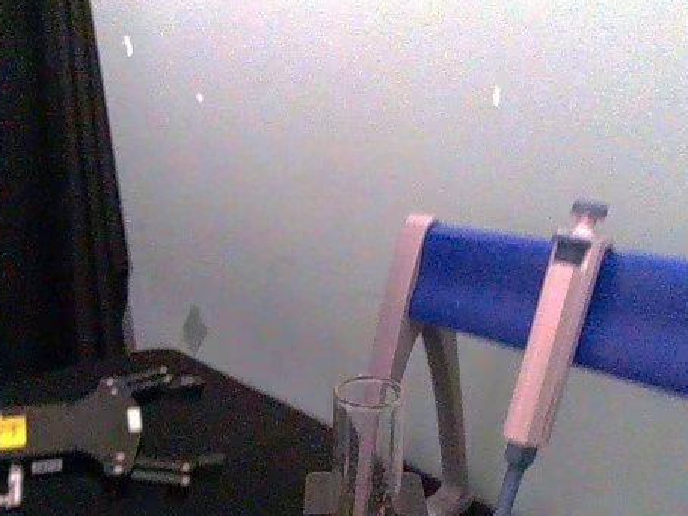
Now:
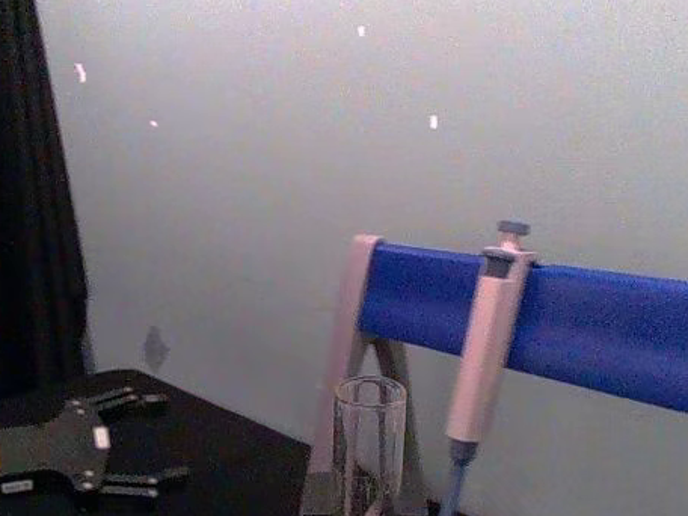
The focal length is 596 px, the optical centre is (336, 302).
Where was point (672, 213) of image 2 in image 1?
out of view
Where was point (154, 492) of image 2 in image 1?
[187, 480]
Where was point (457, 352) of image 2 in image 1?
[519, 344]
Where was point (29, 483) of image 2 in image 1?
[59, 464]
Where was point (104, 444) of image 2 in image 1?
[137, 426]
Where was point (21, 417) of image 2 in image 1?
[60, 394]
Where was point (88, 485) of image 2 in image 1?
[119, 468]
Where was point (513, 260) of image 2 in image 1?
[588, 245]
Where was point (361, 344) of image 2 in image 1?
[410, 332]
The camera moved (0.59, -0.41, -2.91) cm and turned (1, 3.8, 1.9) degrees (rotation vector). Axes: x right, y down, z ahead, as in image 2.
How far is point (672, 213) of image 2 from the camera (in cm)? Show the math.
In image 1: out of view, so can't triangulate
Depth by eye ≈ 40.7 cm
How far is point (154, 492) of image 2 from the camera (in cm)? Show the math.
In image 1: (187, 480)
Lens distortion: small
Without the rotation = (187, 480) rotated by (-1, -3.8, -1.9) degrees = (150, 501)
Disparity in y = 501 − 492 = 9 px, too small to triangulate
Depth by eye ≈ 40.3 cm
